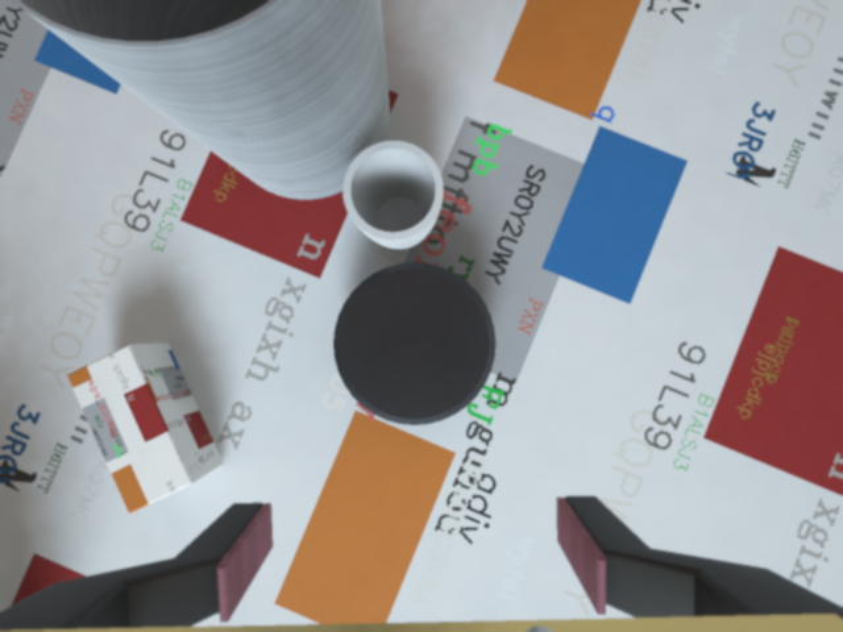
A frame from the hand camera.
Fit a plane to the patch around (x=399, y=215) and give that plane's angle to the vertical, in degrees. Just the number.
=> 90
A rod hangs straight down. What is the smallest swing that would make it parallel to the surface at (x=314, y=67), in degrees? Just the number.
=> 2
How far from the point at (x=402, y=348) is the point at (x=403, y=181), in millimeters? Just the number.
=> 93
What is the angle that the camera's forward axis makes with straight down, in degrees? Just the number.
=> 2
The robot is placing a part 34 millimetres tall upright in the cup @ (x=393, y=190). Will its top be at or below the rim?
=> Yep
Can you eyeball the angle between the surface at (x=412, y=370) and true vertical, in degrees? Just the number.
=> 90
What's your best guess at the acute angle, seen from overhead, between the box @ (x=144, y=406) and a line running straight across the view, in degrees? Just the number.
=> 64
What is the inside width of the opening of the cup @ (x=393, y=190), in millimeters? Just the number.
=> 40
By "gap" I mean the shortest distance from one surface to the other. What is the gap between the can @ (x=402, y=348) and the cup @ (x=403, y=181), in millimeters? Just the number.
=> 9
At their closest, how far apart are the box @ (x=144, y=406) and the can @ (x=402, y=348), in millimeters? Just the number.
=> 91
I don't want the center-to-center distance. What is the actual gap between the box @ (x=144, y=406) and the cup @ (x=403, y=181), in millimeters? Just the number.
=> 134
